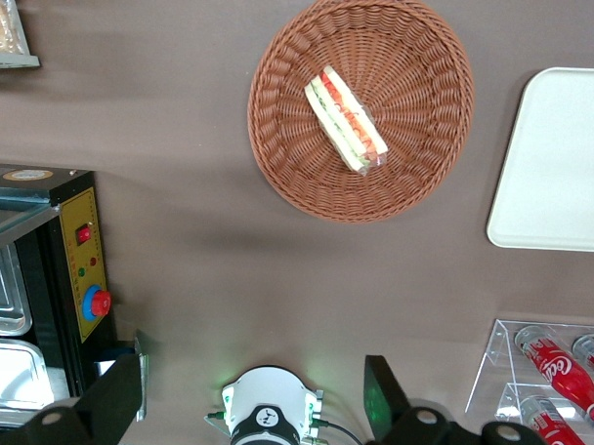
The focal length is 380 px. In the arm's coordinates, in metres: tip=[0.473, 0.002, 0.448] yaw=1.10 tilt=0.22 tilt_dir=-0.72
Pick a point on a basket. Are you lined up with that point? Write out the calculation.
Basket: at (291, 176)
Spot straight below the gripper: (289, 168)
Offset right in the picture ≈ 0.003 m
Offset up in the picture ≈ -0.011 m
Picture right, in the arm's axes = (cos(yaw), sin(yaw)) = (cos(1.10), sin(1.10)) = (0.454, 0.891)
Picture up, in the arm's axes = (-sin(yaw), cos(yaw)) = (-0.891, 0.454)
Move = offset right * picture right + offset up * picture up = 0.003 * (0.454, 0.891) + (-0.011) * (-0.891, 0.454) = (0.011, -0.002) m
Target = tip + move = (0.473, 0.002) + (0.011, -0.002) = (0.484, 0.000) m
Distance to move = sqrt(0.011^2 + (-0.002)^2) = 0.011 m
Lined up (within 0.02 m)? 0.011 < 0.02, so yes
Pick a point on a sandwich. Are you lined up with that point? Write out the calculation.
Sandwich: at (345, 119)
Spot straight below the gripper: (289, 168)
Offset right in the picture ≈ 0.071 m
Offset up in the picture ≈ 0.073 m
Picture right, in the arm's axes = (cos(yaw), sin(yaw)) = (cos(1.10), sin(1.10)) = (0.454, 0.891)
Picture up, in the arm's axes = (-sin(yaw), cos(yaw)) = (-0.891, 0.454)
Move = offset right * picture right + offset up * picture up = 0.071 * (0.454, 0.891) + 0.073 * (-0.891, 0.454) = (-0.033, 0.096) m
Target = tip + move = (0.473, 0.002) + (-0.033, 0.096) = (0.440, 0.098) m
Distance to move = sqrt((-0.033)^2 + 0.096^2) = 0.102 m
Lined up (within 0.02 m)? 0.102 >= 0.02, so no
